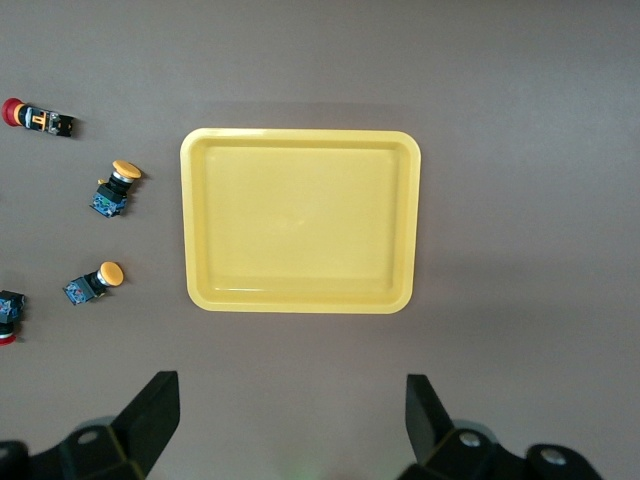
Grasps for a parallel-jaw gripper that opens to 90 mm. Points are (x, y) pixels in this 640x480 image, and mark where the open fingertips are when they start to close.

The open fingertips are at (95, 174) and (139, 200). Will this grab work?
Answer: Yes

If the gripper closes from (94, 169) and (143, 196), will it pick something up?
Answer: Yes

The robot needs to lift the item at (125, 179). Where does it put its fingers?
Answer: [[98, 175], [136, 199]]

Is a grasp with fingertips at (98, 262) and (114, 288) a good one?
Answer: Yes

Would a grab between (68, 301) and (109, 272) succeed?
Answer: No

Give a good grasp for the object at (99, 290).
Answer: [[86, 266], [108, 298]]

